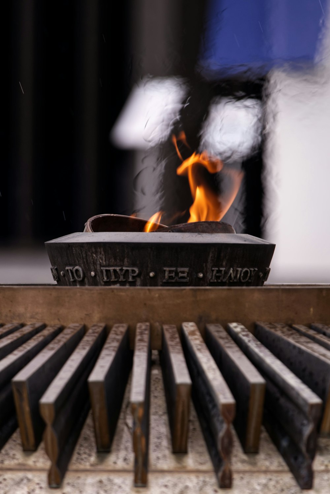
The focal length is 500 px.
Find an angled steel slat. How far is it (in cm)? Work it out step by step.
Pixel: (284, 407)
Edges: (240, 324), (311, 487)
Span in the image = sqrt((311 - 240)^2 + (487 - 324)^2) = 178 px
Actual span: about 35.4 cm
Distance from the camera = focal length * actual span / span in the image = 500 * 35.4 / 178 = 99.4 cm
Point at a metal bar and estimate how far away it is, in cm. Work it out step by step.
Pixel: (211, 401)
Edges: (191, 322), (230, 485)
Span in the image = sqrt((230 - 191)^2 + (485 - 322)^2) = 168 px
Actual span: about 33.5 cm
Distance from the camera = focal length * actual span / span in the image = 500 * 33.5 / 168 = 99.7 cm
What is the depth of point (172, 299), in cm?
128.9
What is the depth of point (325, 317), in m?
1.33
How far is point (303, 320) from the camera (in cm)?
132.0
